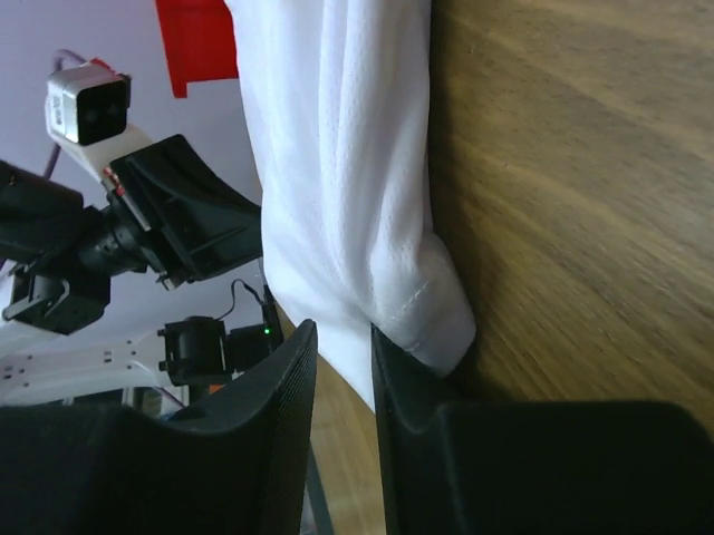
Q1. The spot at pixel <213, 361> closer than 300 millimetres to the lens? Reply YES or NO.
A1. NO.

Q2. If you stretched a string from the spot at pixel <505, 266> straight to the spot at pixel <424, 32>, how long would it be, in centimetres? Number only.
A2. 5.2

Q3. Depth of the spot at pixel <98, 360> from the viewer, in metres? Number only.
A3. 0.534

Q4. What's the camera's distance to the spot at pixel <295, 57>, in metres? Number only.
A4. 0.113

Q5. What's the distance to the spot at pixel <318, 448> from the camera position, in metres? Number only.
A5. 0.401

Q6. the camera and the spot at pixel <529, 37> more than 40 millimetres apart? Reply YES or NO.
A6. YES.

